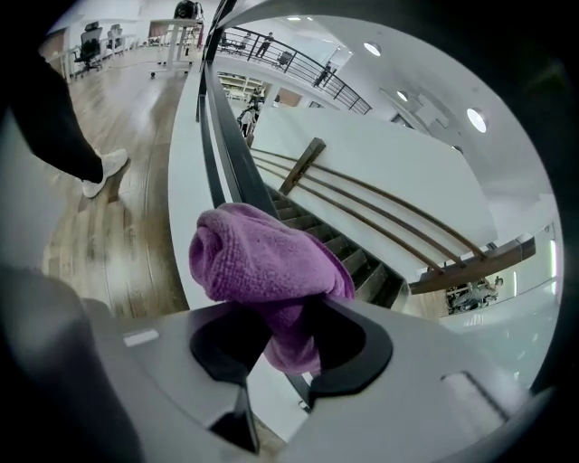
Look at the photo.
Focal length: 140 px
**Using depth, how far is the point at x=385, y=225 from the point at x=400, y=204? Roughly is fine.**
10 inches

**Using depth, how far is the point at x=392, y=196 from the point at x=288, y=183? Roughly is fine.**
60 inches

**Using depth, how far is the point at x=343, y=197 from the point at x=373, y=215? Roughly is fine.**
16 inches

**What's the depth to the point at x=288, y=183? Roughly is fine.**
85 inches

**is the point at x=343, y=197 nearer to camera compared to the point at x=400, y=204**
No

